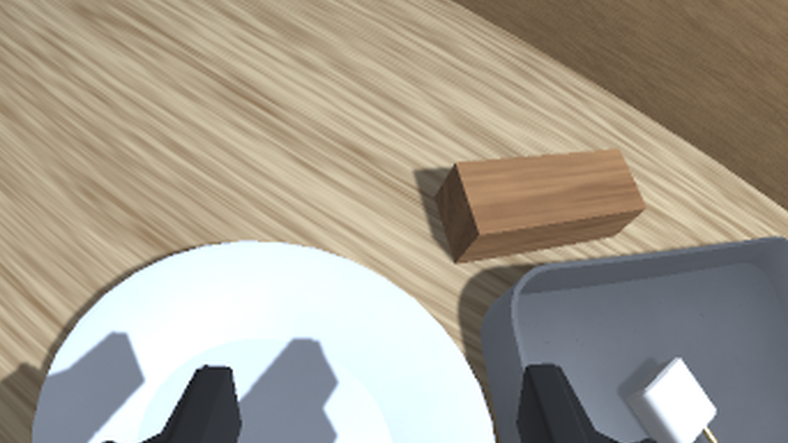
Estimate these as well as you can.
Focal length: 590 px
(1) I need to line up with the tray at 726,340. How far sideways, in mm? No need to be exact. Number only. Positive means right.
Solution: 217
(2) What is the fingertip distance to the charger at 673,407, in mm? No need to be exact. Number only.
Solution: 196
(3) Which is closest to the gripper fingers — the surface at 749,245 or the plate at 314,400?
Solution: plate at 314,400
(4) Sighting down the gripper, is the block at 535,204 within 51 millimeters of that line?
Solution: no
(5) Tell me whether the surface at 434,111 is left or right of the end effector.
Solution: right
(6) From the gripper's perspective, how far above or below its aim is the surface at 434,111, in mm? No need to be exact. Number only. Count down as positive.
Solution: -29
